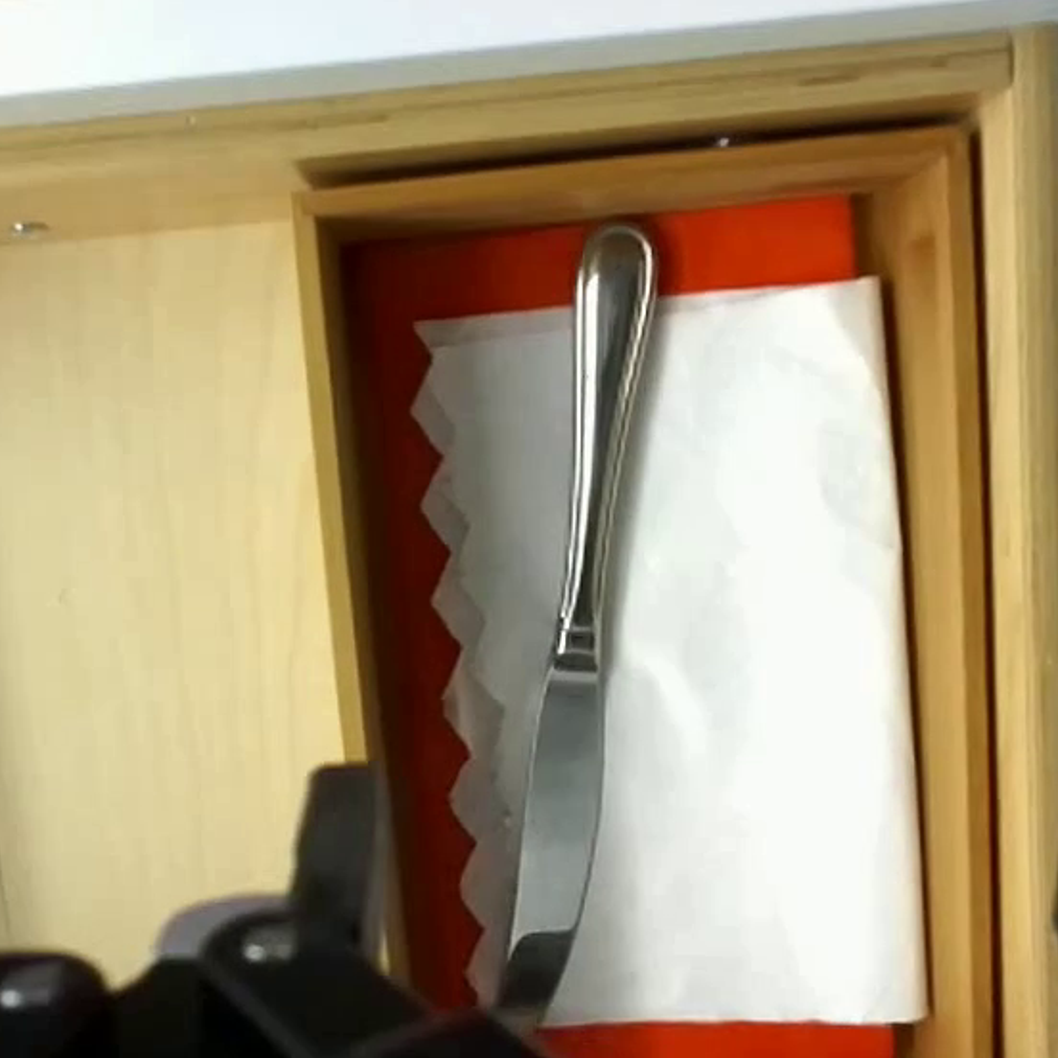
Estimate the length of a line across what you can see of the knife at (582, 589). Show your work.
True span ~ 21.7 cm
Edges: (536, 1017), (623, 224)
Span in the image = sqrt((623 - 536)**2 + (1017 - 224)**2) = 798 px
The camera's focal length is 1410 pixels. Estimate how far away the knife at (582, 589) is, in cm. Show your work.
Depth = focal length * true span / span in the image = 1410 * 21.7 / 798 = 38.3 cm
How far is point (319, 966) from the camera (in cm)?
11.5
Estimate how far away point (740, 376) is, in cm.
36.5
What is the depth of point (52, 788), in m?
0.407
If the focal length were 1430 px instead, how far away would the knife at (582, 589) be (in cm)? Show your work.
Depth = focal length * true span / span in the image = 1430 * 21.7 / 798 = 38.9 cm
